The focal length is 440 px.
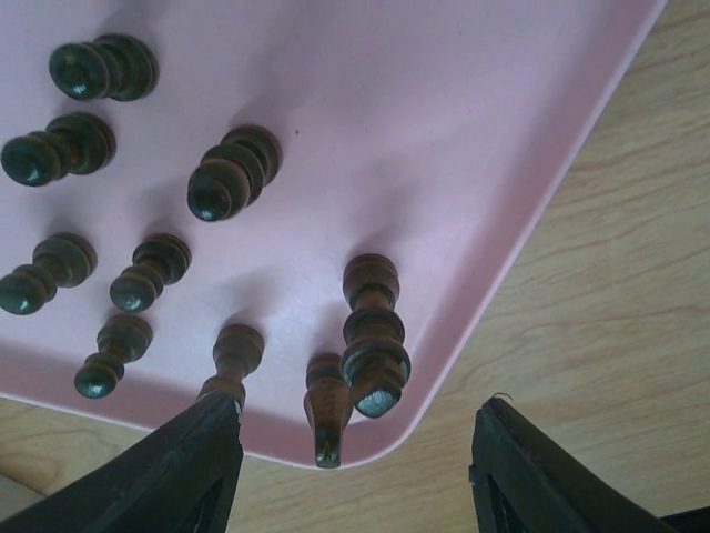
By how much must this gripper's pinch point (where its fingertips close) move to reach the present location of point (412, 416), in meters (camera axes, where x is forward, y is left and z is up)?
(0.057, -0.019, -0.019)

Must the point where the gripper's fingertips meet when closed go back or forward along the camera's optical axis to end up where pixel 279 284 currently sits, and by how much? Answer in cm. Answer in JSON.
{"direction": "forward", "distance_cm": 4.6}

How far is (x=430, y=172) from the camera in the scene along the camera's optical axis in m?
0.125

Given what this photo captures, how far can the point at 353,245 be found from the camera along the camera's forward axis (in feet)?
0.443

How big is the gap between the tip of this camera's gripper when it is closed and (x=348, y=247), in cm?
5.6

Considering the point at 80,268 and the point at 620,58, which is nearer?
the point at 620,58

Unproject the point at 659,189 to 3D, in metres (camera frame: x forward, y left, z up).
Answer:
(0.130, -0.092, 0.023)

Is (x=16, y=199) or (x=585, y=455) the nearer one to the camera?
(x=16, y=199)

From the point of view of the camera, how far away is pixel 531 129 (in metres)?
0.119

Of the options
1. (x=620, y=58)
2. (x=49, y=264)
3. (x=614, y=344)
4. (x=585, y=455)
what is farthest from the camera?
(x=585, y=455)

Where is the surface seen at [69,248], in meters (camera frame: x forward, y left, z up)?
(0.127, 0.085, 0.005)

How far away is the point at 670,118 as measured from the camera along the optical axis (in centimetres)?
12.1

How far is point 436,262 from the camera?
0.452 feet

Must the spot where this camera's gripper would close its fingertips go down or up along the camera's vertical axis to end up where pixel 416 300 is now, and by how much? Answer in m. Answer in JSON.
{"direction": "up", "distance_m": 0.022}

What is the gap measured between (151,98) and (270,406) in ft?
0.369

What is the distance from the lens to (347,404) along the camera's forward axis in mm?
135

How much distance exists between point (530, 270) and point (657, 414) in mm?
91

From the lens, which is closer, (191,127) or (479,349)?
(191,127)

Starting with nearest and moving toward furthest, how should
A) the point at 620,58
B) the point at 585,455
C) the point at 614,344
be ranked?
the point at 620,58, the point at 614,344, the point at 585,455

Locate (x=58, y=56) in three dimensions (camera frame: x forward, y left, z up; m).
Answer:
(0.088, 0.061, 0.043)

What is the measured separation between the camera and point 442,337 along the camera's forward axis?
14.4 centimetres

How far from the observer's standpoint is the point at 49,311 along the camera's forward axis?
0.144 m

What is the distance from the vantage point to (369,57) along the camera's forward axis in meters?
0.111

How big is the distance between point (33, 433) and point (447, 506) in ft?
0.582

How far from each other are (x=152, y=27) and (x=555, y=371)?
168mm

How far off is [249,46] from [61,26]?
1.82 inches
